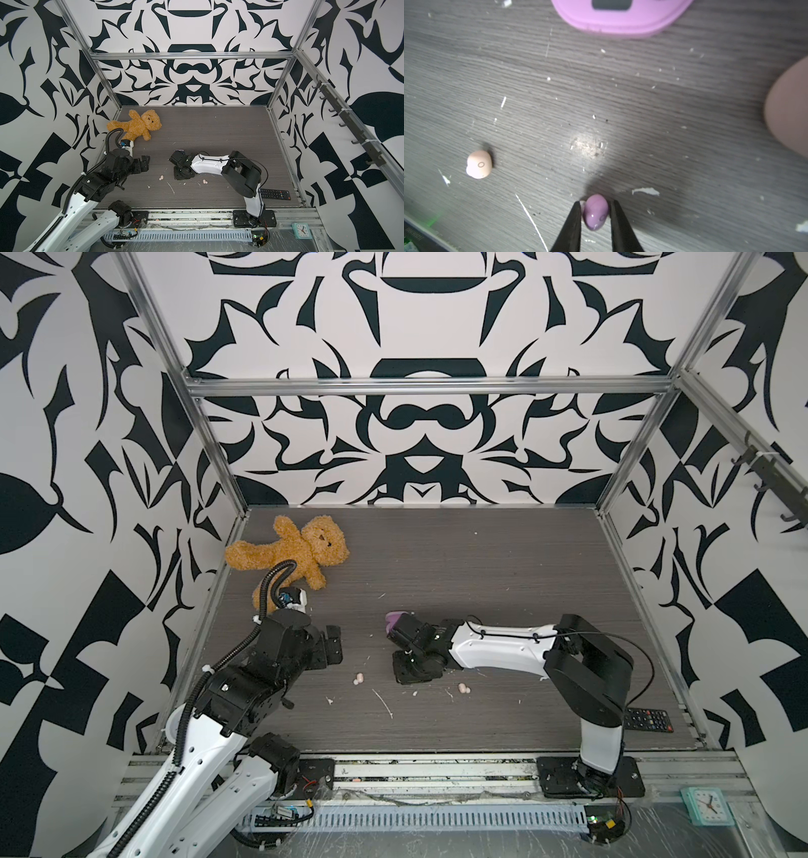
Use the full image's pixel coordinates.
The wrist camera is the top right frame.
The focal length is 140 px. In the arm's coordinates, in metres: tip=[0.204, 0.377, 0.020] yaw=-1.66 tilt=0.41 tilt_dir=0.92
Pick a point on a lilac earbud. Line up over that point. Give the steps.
Lilac earbud: pixel (596, 214)
Where the gripper would land: (595, 208)
Offset right in the image ≈ 0.002 m
Offset up in the image ≈ 0.001 m
Image right, in the arm's axes = (cos(yaw), sin(yaw)) = (cos(-1.66), sin(-1.66)) = (-0.089, -0.996)
Image up, in the arm's axes = (-sin(yaw), cos(yaw)) = (0.996, -0.089)
Move = offset right × image right + offset up × image up = 0.002 × (-0.089, -0.996) + 0.001 × (0.996, -0.089) = (0.001, -0.002) m
Goal = tip + move = (0.204, 0.377) + (0.001, -0.002) = (0.205, 0.375) m
Length of the move = √(0.001² + (-0.002)²) = 0.002 m
Lined up to begin with (within 0.02 m)? 0.002 < 0.02, so yes
